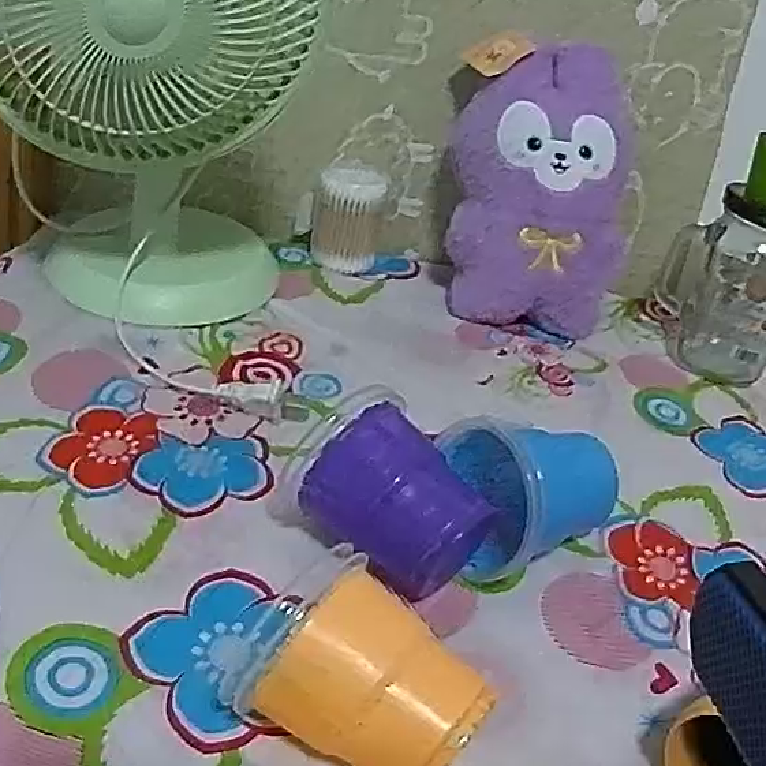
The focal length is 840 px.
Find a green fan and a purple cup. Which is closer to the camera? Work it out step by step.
Green fan: at (139, 59), depth ~ 43.3 cm
Purple cup: at (395, 499), depth ~ 35.5 cm
Compare the depths: 35.5 < 43.3
Answer: purple cup
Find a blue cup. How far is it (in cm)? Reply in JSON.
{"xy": [535, 496], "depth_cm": 35.3}
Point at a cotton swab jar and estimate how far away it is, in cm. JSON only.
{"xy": [351, 219], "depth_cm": 65.3}
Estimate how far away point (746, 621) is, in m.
0.093
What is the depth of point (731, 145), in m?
0.662
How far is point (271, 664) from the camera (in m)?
0.270
